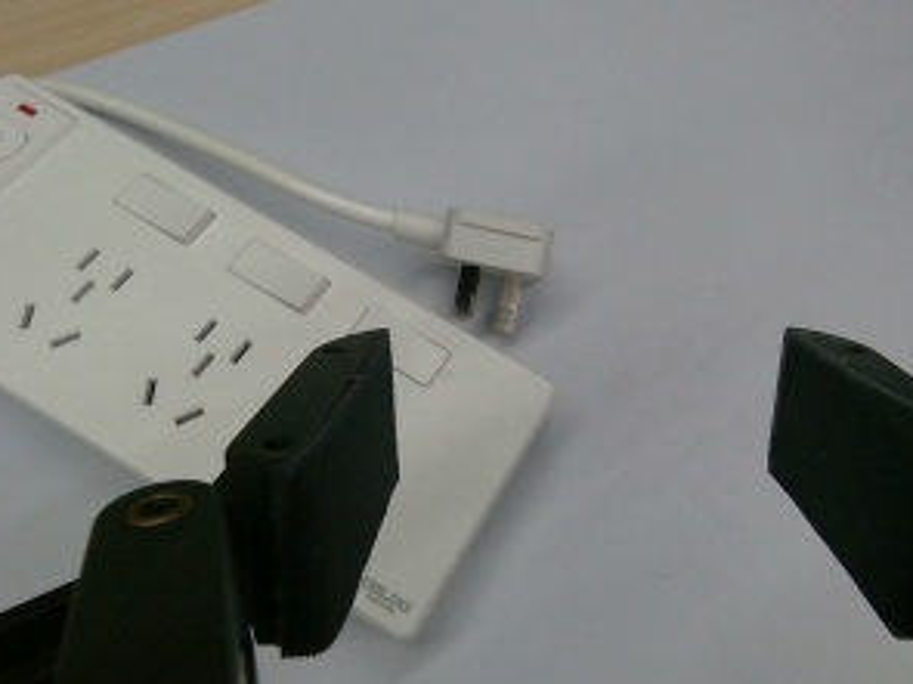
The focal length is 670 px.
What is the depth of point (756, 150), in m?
0.28
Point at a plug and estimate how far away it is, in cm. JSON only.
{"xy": [493, 242], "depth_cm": 21.5}
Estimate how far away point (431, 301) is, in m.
0.24
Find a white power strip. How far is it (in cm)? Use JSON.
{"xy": [100, 283], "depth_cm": 20.2}
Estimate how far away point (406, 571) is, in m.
0.18
